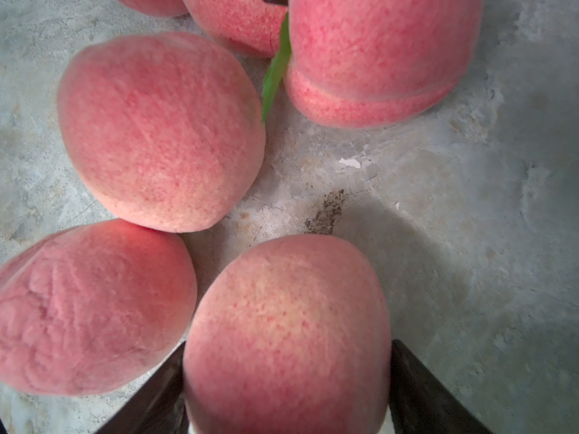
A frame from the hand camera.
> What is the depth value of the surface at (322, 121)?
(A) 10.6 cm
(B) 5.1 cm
(A) 10.6 cm
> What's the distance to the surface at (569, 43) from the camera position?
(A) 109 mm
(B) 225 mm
(A) 109 mm
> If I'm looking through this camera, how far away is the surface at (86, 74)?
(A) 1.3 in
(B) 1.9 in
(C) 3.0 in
(C) 3.0 in
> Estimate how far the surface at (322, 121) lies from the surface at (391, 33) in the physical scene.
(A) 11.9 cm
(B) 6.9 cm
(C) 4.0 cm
(C) 4.0 cm
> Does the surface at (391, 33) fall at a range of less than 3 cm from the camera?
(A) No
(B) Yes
(A) No
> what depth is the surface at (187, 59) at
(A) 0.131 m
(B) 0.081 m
(B) 0.081 m
